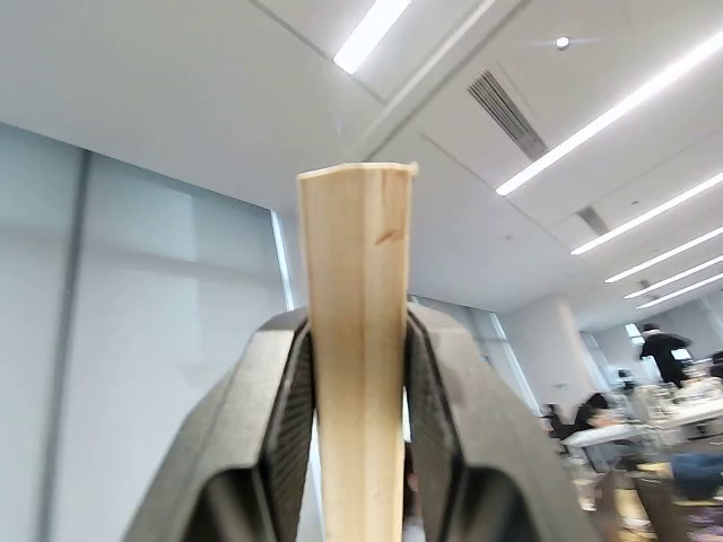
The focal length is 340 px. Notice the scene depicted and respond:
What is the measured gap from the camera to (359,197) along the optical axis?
72 mm

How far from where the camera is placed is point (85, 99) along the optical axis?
146.6cm

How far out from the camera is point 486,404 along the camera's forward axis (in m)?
0.060

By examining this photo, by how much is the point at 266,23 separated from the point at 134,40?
0.514 metres

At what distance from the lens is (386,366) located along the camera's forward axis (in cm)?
8.3

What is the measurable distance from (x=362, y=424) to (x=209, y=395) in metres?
0.040

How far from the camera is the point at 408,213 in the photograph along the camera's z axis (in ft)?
0.258

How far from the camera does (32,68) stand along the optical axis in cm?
131.0

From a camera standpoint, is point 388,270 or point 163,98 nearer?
point 388,270

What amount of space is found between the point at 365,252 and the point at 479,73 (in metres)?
2.177

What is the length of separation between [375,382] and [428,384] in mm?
18

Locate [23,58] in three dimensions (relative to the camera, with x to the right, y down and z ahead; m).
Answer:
(-1.304, -0.899, 1.272)

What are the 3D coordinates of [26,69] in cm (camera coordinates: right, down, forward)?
(-132.2, -87.6, 130.9)

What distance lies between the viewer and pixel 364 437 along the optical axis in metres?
0.089

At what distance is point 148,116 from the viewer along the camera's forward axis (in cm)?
159.9

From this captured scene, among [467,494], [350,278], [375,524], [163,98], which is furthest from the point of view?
[163,98]

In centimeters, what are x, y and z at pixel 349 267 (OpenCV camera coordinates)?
(-0.3, -0.5, 7.6)

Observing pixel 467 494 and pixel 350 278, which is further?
pixel 350 278

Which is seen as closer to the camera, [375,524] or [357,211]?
[357,211]

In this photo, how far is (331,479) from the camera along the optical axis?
0.097m

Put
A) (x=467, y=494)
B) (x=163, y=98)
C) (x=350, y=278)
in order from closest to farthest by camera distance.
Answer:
1. (x=467, y=494)
2. (x=350, y=278)
3. (x=163, y=98)

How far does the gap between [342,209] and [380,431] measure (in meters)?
0.057

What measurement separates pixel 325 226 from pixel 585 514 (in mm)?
65
